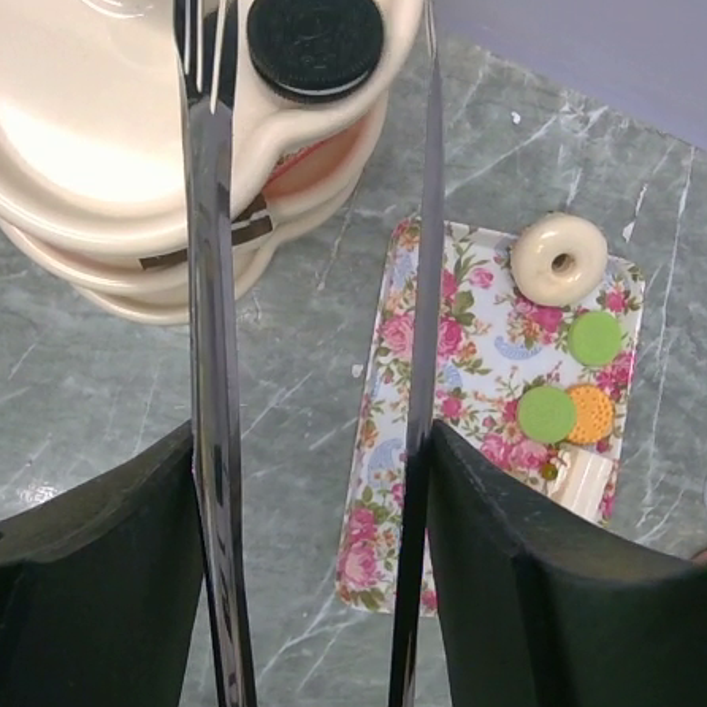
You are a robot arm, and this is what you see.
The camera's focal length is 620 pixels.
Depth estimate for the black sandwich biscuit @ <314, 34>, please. 21.2 cm
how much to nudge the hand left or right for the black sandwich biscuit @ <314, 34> left 0.7 cm
